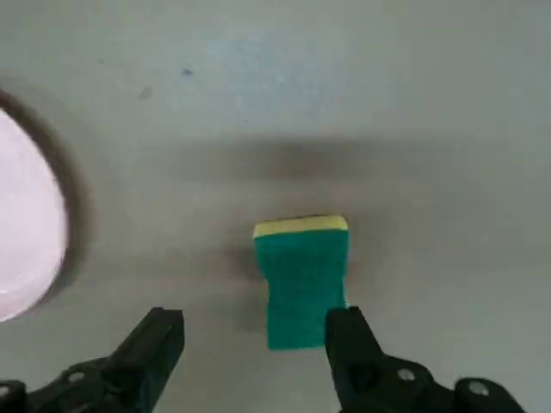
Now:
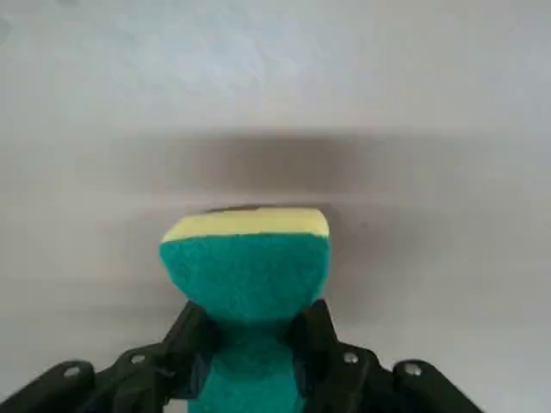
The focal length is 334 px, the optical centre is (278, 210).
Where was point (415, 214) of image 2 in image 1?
[413, 210]
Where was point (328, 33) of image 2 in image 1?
[356, 97]
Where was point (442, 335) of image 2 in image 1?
[434, 293]
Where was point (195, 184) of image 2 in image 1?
[269, 192]
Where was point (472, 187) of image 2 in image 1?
[450, 191]
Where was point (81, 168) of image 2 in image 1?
[197, 182]
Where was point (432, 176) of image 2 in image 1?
[424, 185]
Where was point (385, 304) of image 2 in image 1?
[393, 271]
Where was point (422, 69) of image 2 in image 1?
[415, 117]
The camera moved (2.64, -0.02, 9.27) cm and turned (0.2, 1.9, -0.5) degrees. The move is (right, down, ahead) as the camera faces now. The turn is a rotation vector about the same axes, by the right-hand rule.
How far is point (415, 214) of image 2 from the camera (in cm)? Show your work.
Same point in image 1: (413, 210)
Lens distortion: small
Without the rotation = (413, 210) rotated by (-0.2, -1.9, 0.5) degrees = (400, 212)
Disparity in x = 400 - 415 = -15 px
Pixels from centre = 400 - 278 = 122 px
Depth = (focal length × move right - pixels from centre × move ahead) / disparity = (334 × 2.64 - 122 × 9.27) / (-15) = (881.76 - 1130.94) / (-15) = -249.18 / (-15) = 16.6 cm
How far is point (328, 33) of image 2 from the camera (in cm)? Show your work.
Same point in image 1: (356, 97)
Lens distortion: small
Without the rotation = (356, 97) rotated by (-0.2, -1.9, 0.5) degrees = (345, 100)
Disparity in y = 100 - 33 = 67 px
Pixels from centre = 100 - 210 = -110 px
Depth = (focal length × move down - pixels from centre × move ahead) / disparity = (334 × (-0.02) - (-110) × 9.27) / 67 = (-6.68 - (-1019.7)) / 67 = 1013.02 / 67 = 15.1 cm
